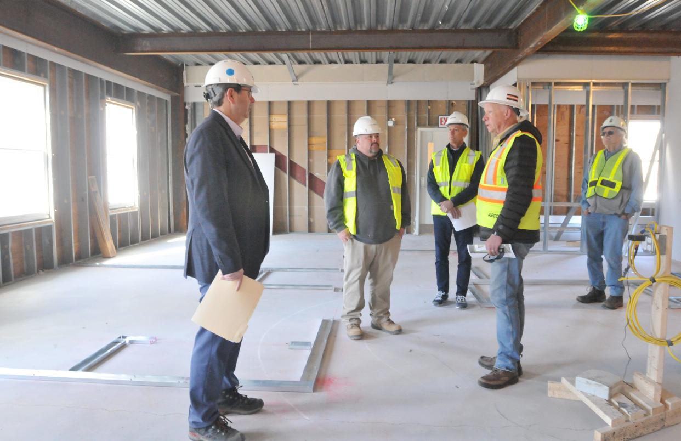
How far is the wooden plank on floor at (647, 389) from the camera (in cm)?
236.7
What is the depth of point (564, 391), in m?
2.572
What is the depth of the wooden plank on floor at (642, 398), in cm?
232.8
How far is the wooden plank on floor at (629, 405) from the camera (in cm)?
228.1
